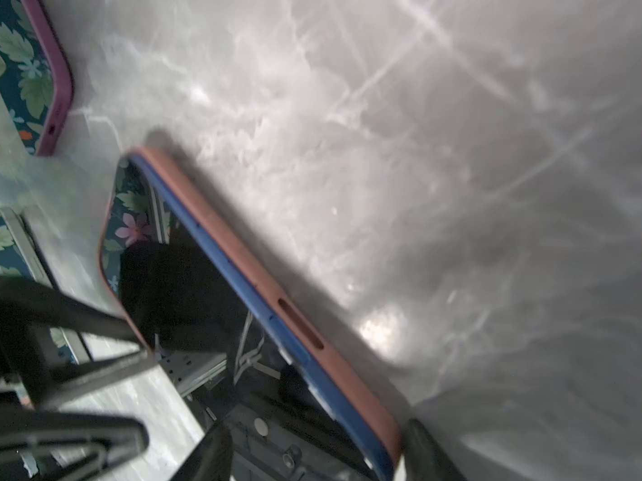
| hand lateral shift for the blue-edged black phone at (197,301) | left by 0.043 m |
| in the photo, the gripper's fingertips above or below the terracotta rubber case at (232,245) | below |
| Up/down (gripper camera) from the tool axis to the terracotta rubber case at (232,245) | up |
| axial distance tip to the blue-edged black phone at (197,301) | 0.038 m |
